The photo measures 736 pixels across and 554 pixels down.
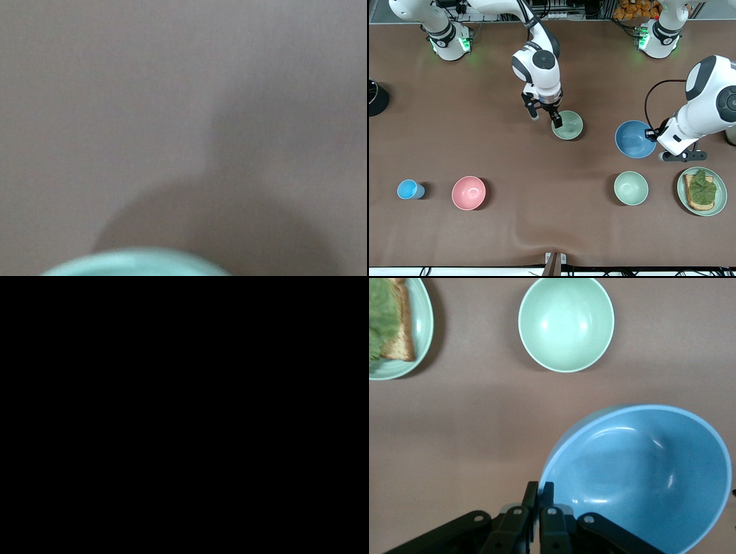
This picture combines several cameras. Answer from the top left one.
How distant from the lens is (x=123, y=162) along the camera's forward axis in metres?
0.240

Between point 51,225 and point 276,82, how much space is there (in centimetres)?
13.8

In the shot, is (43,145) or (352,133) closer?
(352,133)

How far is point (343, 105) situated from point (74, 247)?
0.505ft

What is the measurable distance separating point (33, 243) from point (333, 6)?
193 mm

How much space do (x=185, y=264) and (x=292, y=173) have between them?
0.216 feet

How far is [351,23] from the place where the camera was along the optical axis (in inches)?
8.13

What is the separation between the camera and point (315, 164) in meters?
0.216

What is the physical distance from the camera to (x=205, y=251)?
9.13 inches

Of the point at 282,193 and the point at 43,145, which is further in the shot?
the point at 43,145

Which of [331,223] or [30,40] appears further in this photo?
[30,40]

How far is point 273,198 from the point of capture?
222 millimetres

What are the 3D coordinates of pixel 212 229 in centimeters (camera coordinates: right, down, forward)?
(1.5, 4.5, 23.1)

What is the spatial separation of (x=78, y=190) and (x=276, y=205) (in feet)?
0.333

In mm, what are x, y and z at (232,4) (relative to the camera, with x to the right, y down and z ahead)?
(23, -63, 220)

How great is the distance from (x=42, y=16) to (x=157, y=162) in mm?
93

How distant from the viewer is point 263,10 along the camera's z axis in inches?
8.54

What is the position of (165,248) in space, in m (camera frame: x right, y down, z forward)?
(-0.009, 0.055, 0.237)

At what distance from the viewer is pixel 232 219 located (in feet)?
0.748

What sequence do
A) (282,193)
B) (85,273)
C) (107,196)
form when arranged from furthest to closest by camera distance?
(107,196)
(282,193)
(85,273)

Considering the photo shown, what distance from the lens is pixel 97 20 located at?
238 mm

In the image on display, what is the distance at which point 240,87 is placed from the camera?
222 millimetres

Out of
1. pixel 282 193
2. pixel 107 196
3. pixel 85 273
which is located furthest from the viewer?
pixel 107 196
